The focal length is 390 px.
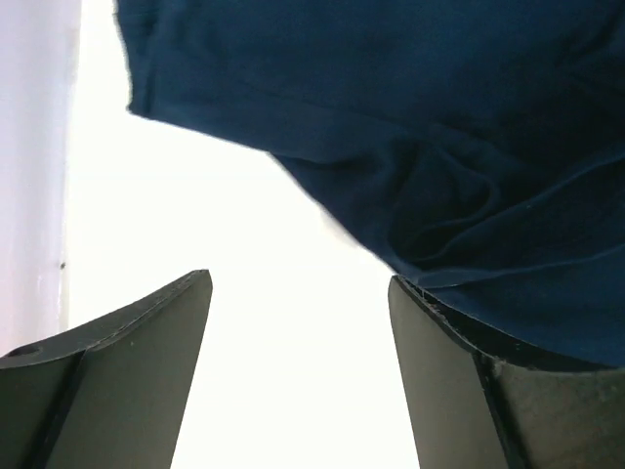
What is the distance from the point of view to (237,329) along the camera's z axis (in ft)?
0.94

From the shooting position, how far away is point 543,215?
17.9cm

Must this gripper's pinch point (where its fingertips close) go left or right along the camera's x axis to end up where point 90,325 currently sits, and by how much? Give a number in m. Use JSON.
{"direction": "left", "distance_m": 0.047}

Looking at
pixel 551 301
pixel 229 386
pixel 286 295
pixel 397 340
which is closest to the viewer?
pixel 397 340

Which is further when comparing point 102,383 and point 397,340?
point 397,340

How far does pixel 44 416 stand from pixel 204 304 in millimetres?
83

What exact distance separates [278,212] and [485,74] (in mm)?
139

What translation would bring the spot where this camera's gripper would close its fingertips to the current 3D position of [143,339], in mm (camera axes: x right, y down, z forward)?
(-36, 7, -57)

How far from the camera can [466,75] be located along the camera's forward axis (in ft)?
0.59

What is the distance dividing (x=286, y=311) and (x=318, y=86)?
146 mm

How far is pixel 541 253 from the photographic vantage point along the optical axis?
6.98 inches

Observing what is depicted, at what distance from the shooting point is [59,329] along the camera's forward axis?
1.221 ft

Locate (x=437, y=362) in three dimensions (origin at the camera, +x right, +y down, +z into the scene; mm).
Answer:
(31, 30, 93)

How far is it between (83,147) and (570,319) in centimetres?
34.7

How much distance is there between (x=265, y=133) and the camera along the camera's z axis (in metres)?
0.22

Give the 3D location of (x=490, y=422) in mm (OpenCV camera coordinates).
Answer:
(30, 31, 64)

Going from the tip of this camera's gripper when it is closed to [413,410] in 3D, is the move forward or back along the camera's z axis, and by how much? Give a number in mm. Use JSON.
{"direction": "back", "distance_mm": 36}

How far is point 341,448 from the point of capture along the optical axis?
0.27m

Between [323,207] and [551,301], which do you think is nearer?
[551,301]

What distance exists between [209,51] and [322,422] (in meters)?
0.26

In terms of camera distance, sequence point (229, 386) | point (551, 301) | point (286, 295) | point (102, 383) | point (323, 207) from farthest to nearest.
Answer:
1. point (229, 386)
2. point (286, 295)
3. point (323, 207)
4. point (551, 301)
5. point (102, 383)

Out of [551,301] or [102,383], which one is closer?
[102,383]

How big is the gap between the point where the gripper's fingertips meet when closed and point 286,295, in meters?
0.12

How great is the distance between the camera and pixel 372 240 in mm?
211

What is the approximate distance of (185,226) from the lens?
0.928 ft

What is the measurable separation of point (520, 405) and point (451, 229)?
0.475 feet

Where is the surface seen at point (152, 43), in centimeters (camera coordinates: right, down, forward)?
(-10.1, -12.5, 24.3)
